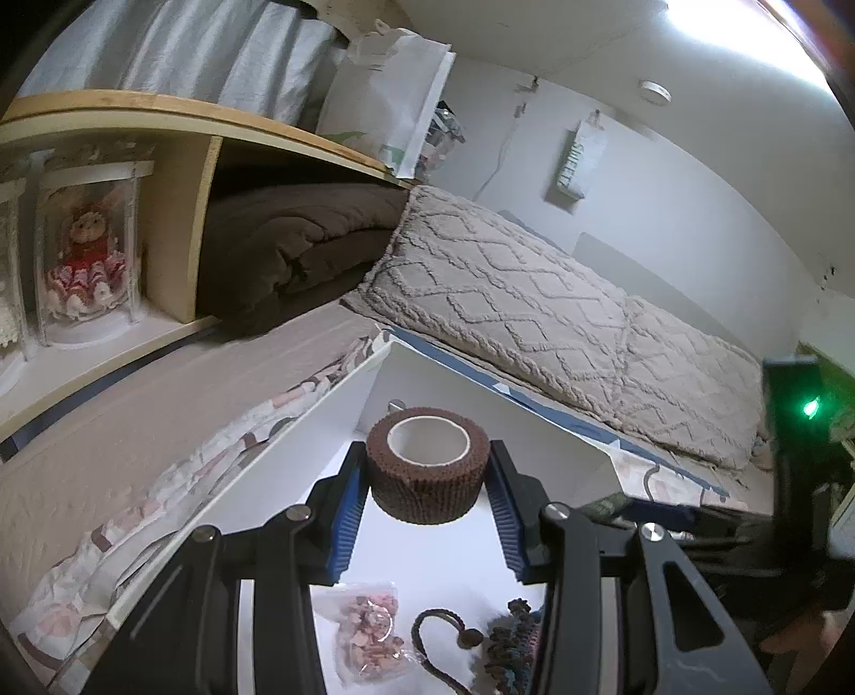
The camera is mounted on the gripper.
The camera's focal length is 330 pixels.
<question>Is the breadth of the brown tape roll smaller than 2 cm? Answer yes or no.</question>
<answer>no</answer>
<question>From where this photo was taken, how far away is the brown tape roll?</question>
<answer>Somewhere near 11.7 cm.</answer>
